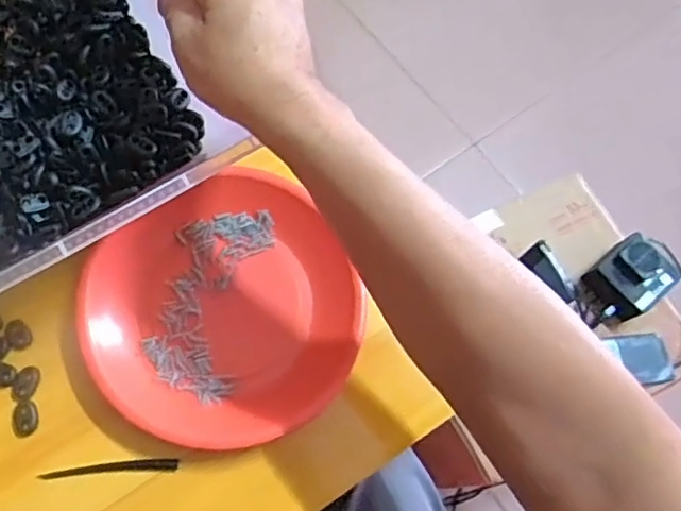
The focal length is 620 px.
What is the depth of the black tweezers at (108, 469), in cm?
40.5
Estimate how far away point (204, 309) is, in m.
0.430
